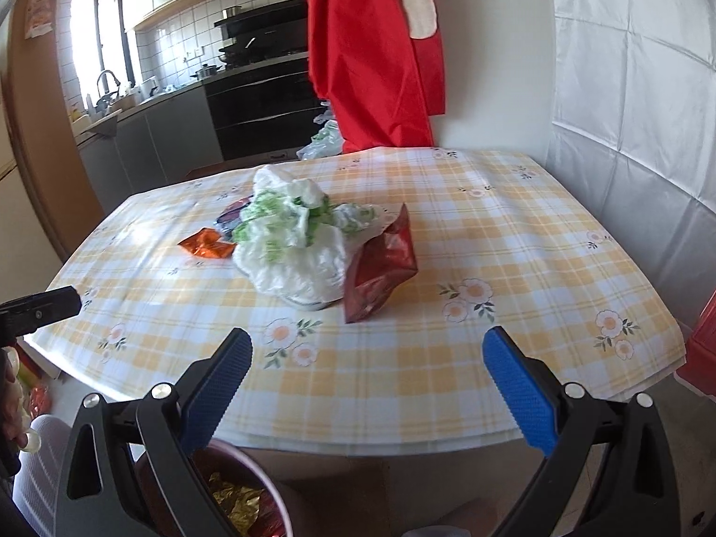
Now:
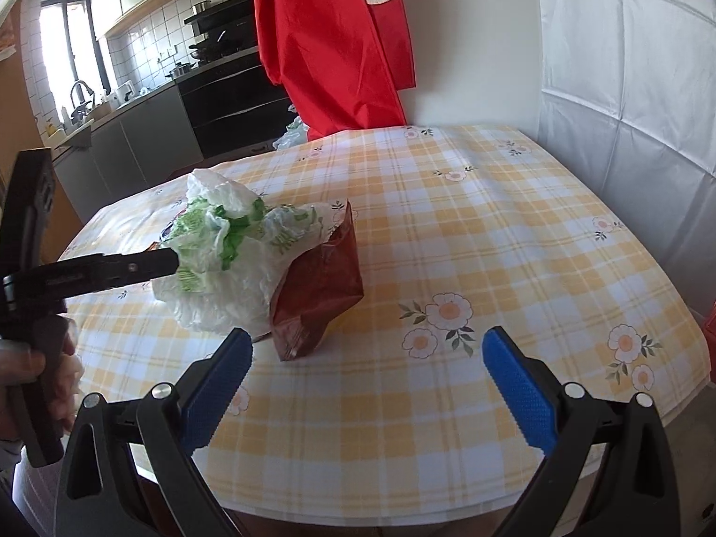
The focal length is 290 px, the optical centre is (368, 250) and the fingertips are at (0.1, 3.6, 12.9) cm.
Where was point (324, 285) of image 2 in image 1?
[387, 263]
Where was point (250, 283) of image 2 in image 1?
[326, 259]
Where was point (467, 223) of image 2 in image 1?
[487, 230]
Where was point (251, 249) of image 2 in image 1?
[327, 233]
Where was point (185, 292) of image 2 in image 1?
[268, 262]
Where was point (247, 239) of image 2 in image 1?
[322, 225]
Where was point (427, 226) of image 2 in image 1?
[456, 229]
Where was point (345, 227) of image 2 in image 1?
[400, 222]
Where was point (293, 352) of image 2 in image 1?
[368, 309]
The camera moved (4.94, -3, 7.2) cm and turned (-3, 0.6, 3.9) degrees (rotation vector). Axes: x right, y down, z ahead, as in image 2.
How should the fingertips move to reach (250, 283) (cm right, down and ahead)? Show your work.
Match in image 1: (326, 259)
Lens distortion: too large to triangulate
Depth by eye ≈ 20.9 cm
Right of the camera ≈ -9.1 cm
Down from the camera ≈ 2.5 cm
Offset = (right, down, depth) - fingertips = (-9.1, 2.5, 20.9) - (0.1, 3.6, 12.9) = (-9.2, -1.1, 8.0) cm
Is that point where the fingertips would close? no
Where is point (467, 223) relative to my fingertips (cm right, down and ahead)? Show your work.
Match in image 1: (487, 230)
Lens distortion: too large to triangulate
Depth by eye ≈ 30.8 cm
Right of the camera ≈ 11.0 cm
Down from the camera ≈ -3.0 cm
Offset = (right, down, depth) - fingertips = (11.0, -3.0, 30.8) - (0.1, 3.6, 12.9) = (10.9, -6.6, 17.9) cm
Is that point where the fingertips would close? no
